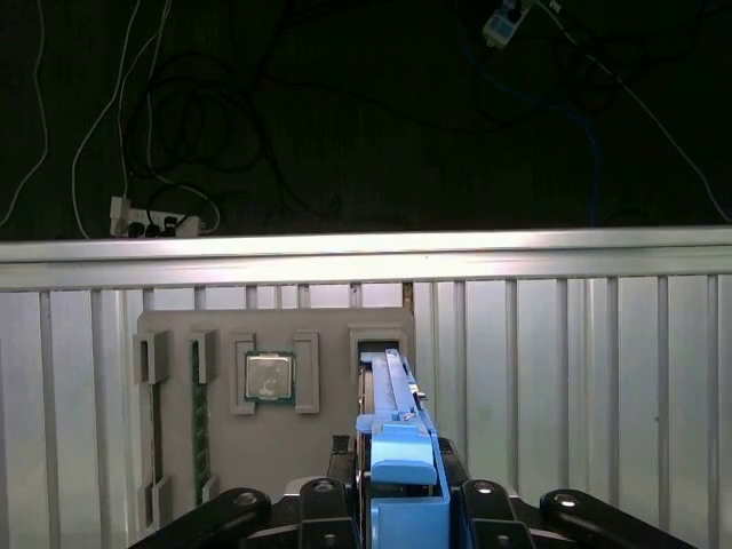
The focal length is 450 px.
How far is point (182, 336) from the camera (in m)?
0.33
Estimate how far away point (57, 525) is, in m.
0.35
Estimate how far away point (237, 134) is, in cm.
117.3
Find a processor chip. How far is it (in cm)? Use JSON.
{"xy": [269, 375], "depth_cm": 32.6}
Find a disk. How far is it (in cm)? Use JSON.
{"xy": [392, 395], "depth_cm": 17.6}
